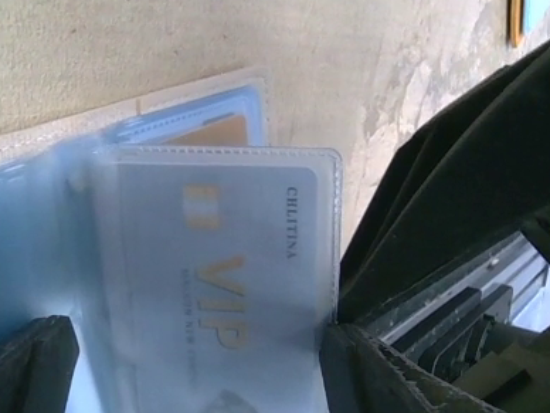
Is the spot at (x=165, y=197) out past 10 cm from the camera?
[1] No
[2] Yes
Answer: 2
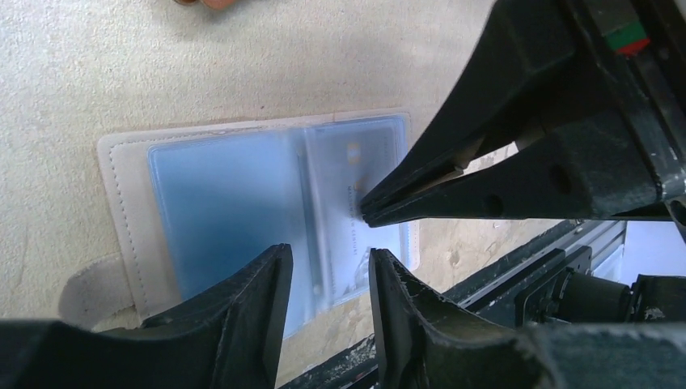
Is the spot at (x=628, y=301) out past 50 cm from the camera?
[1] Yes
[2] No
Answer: 2
